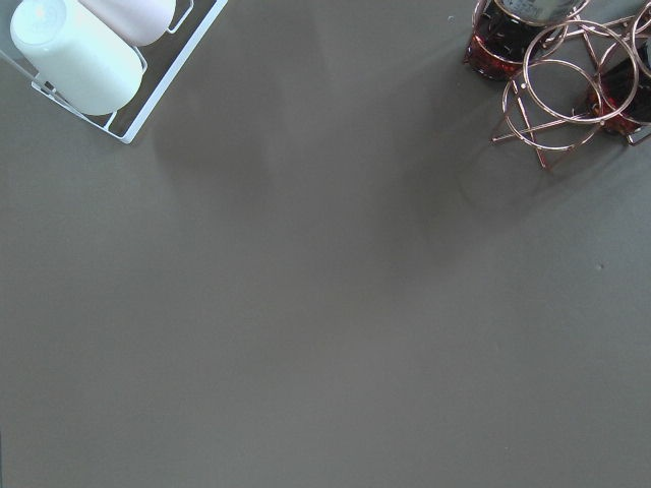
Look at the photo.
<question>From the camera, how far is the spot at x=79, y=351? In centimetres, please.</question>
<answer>47.2</answer>
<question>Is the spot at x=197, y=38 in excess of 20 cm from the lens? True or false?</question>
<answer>true</answer>
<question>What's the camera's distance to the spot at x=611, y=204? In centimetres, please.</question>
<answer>45.5</answer>
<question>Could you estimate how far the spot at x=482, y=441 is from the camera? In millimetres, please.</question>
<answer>426</answer>
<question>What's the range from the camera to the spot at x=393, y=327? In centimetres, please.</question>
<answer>45.1</answer>
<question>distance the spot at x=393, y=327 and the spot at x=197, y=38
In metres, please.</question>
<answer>0.376</answer>
